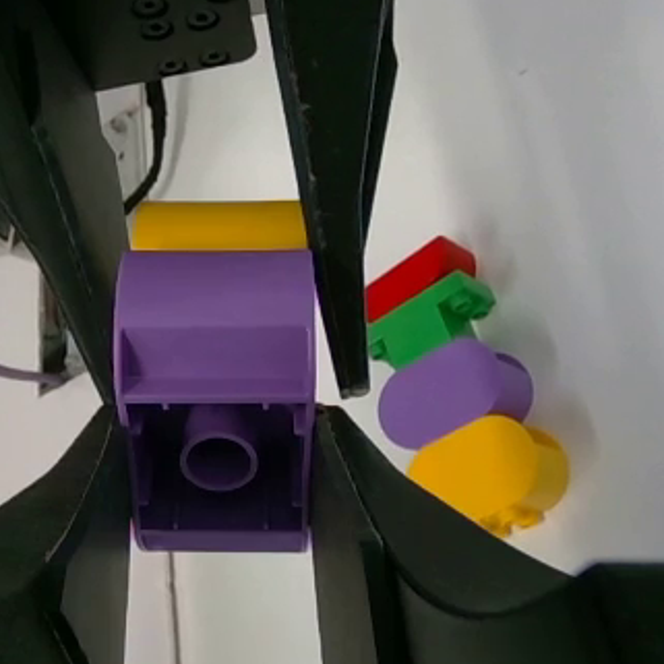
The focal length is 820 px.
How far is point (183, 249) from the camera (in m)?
0.144
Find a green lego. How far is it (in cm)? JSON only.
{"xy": [437, 317], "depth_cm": 37.0}
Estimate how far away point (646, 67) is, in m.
0.364
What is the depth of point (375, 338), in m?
0.391
